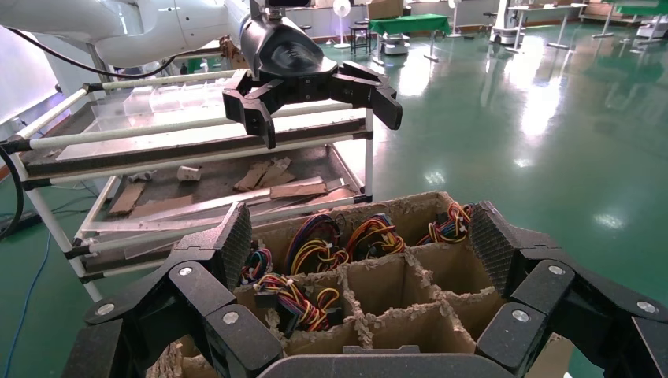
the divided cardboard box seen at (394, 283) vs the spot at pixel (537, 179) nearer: The divided cardboard box seen at (394, 283).
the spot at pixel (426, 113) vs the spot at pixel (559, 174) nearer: The spot at pixel (559, 174).
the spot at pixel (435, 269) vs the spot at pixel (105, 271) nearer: The spot at pixel (435, 269).
